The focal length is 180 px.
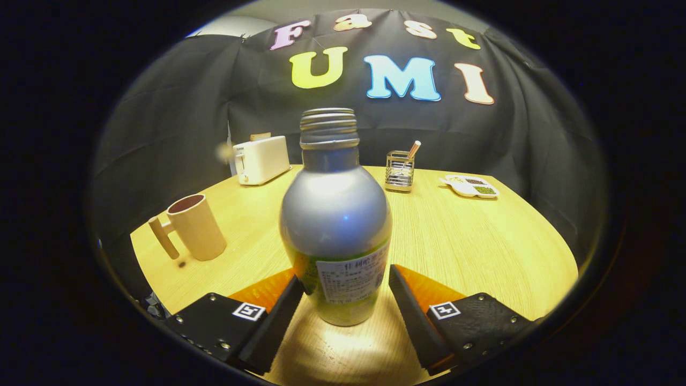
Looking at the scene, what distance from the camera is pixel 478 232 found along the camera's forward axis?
0.783 ft

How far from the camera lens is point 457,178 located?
45.6 centimetres

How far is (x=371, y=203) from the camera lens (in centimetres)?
8.4

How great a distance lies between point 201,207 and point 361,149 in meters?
0.677

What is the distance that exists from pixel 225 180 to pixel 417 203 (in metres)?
0.815

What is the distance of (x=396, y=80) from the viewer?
56.3 cm

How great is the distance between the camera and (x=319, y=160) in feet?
0.267

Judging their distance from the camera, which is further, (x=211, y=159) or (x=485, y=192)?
(x=211, y=159)

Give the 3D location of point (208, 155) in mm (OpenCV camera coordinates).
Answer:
(-841, -310, 777)

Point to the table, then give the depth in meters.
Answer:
[471, 241], 0.221 meters

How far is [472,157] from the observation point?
2.040 ft

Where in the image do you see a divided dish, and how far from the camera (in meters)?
[471,187], 0.393 meters

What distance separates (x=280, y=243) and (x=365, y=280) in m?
0.205

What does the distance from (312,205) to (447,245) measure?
9.09 inches

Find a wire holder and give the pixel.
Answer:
(399, 171)

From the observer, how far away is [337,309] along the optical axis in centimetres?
10.6

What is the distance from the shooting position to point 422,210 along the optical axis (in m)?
0.328

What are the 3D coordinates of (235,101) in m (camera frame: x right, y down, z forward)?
(-0.723, -0.727, 0.771)

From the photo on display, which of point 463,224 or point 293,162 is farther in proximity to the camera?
point 293,162
